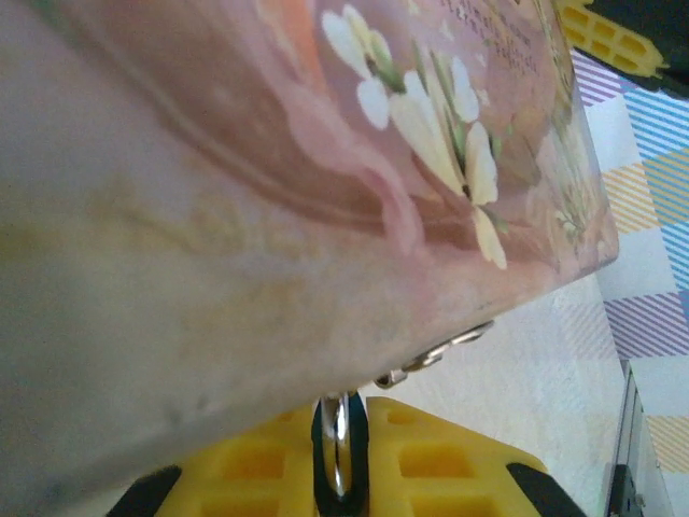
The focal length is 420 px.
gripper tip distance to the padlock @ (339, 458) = 1.9 cm
